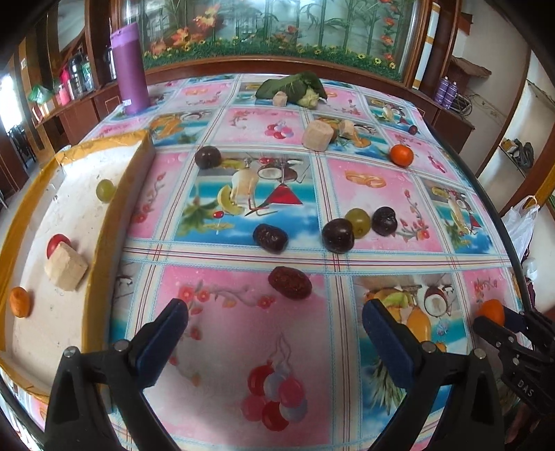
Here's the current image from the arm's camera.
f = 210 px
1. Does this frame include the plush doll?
No
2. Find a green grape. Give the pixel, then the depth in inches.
(358, 218), 6 inches
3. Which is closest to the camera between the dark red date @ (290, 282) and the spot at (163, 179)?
The dark red date @ (290, 282)
